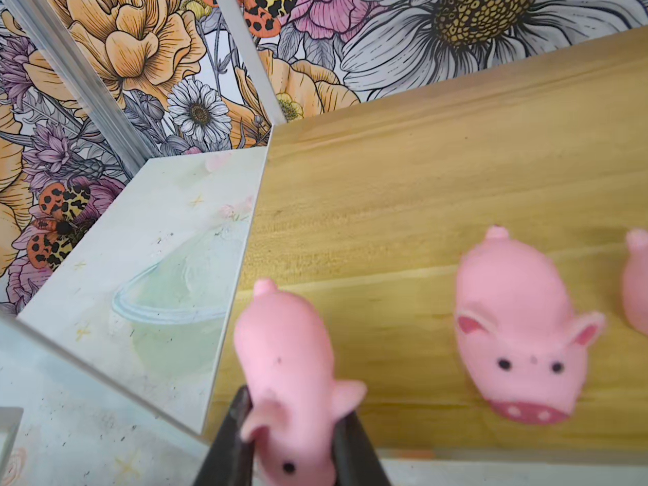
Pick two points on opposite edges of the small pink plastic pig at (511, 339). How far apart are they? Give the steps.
Actual size: about 3.4 cm
Edges: (472, 378), (564, 287)
Size in the image = sqrt((564 - 472)^2 + (378 - 287)^2) = 129 px
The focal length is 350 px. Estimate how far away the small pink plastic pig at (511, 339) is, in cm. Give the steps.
Depth = focal length * actual size / size in the image = 350 * 3.4 / 129 = 9.2 cm
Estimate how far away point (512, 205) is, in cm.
14.5
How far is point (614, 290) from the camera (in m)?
0.111
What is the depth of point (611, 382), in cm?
9.6
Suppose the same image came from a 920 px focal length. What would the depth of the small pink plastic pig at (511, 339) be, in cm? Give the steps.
Depth = focal length * actual size / size in the image = 920 * 3.4 / 129 = 24.2 cm
